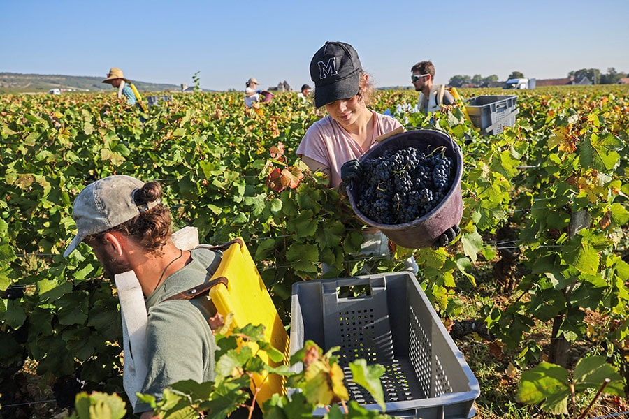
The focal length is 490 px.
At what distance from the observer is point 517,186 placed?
5.19m

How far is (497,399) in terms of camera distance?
2787 millimetres

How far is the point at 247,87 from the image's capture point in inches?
392

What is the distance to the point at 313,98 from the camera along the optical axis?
2.30 m

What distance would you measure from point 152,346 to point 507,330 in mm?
2311

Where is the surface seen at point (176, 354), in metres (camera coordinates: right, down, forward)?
(-0.37, 0.39, 1.32)

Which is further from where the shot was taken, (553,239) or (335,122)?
(553,239)

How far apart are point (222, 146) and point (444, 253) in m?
2.81

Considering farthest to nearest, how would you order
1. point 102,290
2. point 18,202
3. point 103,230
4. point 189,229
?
point 18,202, point 102,290, point 189,229, point 103,230

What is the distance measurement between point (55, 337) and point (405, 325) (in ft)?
5.27

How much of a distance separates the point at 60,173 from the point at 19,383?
1714 millimetres

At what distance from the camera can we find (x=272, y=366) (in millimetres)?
1616

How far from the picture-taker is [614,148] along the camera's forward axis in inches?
96.7

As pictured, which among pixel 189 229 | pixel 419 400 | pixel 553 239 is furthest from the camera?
pixel 553 239

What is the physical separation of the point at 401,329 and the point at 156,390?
1.14 meters

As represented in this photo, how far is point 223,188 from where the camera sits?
121 inches

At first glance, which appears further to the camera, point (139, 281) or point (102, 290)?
point (102, 290)

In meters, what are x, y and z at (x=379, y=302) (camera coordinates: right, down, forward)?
(0.27, 0.39, 2.05)

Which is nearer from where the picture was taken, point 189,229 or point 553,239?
point 189,229

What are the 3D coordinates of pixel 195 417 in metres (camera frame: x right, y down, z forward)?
(-0.24, 0.42, 0.99)

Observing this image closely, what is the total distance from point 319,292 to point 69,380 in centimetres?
133

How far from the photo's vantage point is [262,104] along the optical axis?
9766 mm

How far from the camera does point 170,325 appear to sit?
4.42 ft
